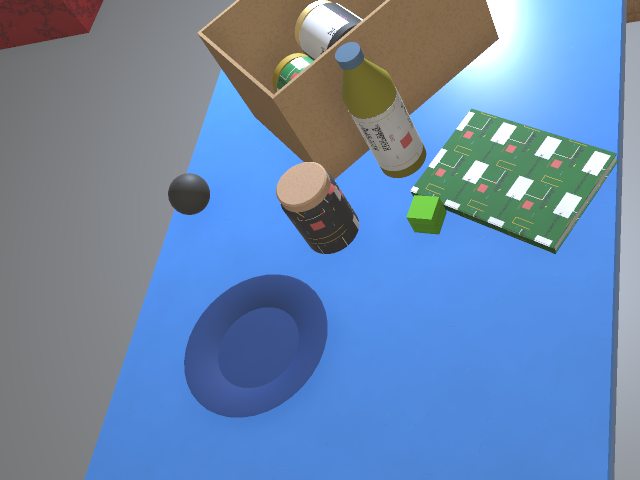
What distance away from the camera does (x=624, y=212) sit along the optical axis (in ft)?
6.22

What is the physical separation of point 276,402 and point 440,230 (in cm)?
27.6

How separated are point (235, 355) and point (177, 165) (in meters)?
1.55

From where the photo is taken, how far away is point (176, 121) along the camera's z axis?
2.66 m

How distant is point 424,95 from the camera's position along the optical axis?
3.841 ft

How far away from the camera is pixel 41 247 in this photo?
258.7 cm

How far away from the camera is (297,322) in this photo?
1.05m

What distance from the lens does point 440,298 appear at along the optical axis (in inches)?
39.44

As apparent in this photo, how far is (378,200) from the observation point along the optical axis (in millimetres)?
1117

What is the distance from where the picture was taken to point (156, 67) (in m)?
2.85

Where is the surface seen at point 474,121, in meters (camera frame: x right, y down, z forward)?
(0.191, -0.146, 1.108)

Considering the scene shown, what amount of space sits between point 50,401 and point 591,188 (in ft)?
5.43

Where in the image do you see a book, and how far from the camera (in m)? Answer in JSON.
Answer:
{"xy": [516, 178], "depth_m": 1.035}

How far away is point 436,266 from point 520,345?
0.14 metres

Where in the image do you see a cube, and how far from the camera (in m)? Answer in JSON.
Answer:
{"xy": [426, 214], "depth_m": 1.034}

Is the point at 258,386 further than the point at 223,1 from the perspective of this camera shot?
No

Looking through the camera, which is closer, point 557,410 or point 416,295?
point 557,410

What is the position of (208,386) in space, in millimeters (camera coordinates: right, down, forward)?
(-130, 171, 1047)

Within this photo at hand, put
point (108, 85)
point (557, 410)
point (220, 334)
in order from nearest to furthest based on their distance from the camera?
point (557, 410) < point (220, 334) < point (108, 85)
